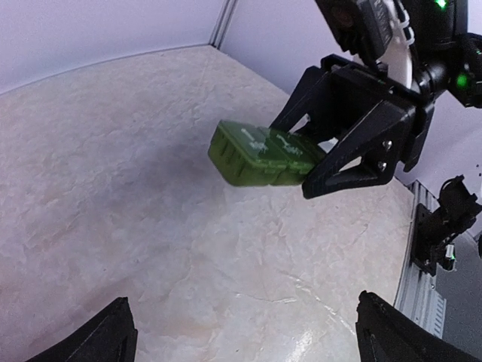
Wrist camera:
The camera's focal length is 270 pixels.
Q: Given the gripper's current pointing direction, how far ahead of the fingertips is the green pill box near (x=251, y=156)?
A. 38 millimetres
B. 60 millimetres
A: B
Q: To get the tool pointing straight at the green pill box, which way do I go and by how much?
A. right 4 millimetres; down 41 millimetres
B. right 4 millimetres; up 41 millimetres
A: B
